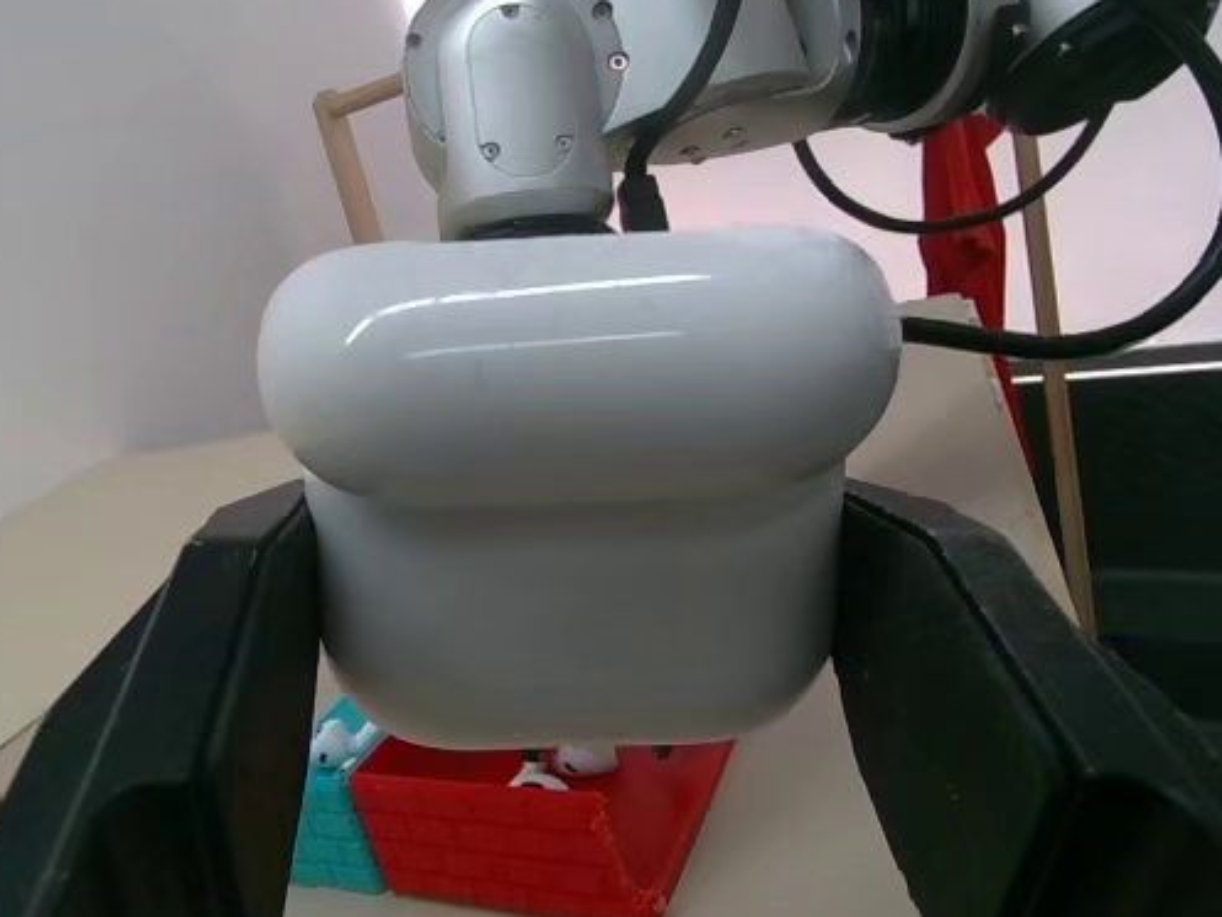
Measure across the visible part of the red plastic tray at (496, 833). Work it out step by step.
Actual span ≈ 7.7 cm
Edges: (367, 833), (694, 835)
Span in pixels = sqrt((694 - 367)^2 + (835 - 833)^2) = 327 px
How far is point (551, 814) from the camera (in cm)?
20.7
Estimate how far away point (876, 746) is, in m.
0.082
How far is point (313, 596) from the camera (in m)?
0.091
